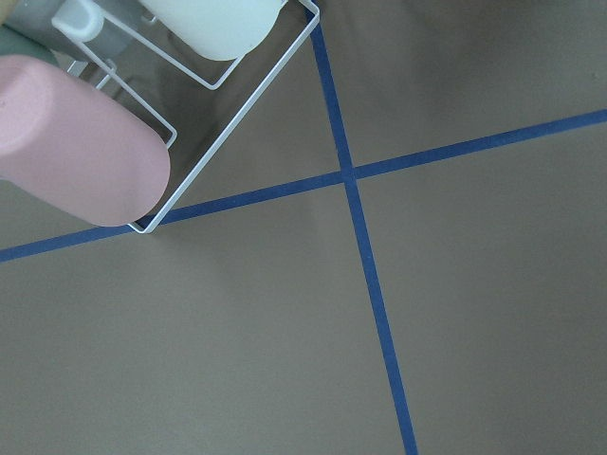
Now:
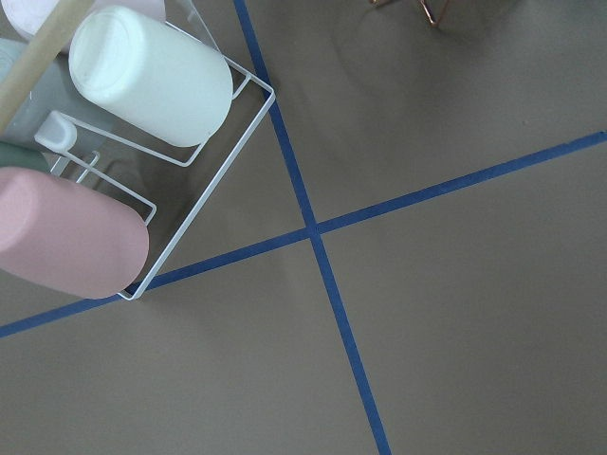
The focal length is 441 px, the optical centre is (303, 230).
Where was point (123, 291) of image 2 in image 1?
[135, 223]
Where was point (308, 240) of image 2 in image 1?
[342, 185]
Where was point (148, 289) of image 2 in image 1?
[162, 223]
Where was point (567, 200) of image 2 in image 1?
out of view
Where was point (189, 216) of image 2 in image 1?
[212, 147]
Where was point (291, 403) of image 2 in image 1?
[308, 357]
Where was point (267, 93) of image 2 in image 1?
[311, 14]
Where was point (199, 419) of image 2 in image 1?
[209, 365]
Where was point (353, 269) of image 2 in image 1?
[388, 221]
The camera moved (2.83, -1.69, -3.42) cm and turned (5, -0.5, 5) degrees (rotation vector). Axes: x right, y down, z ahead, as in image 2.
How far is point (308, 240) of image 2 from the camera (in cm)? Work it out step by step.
In image 1: (342, 185)
Lens distortion: small
Without the rotation = (342, 185) rotated by (-5, 0.5, -5) degrees = (343, 220)
Disparity in x = 343 − 308 = 35 px
Pixels from centre = 343 − 303 = 40 px
Depth = (focal length × move right − pixels from centre × move ahead) / disparity = (441 × 2.83 − 40 × (-3.42)) / 35 = (1248.03 − (-136.8)) / 35 = 1384.83 / 35 = 39.6 cm
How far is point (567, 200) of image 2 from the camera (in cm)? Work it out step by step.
In image 1: out of view, so can't triangulate
Depth ≈ 38.0 cm
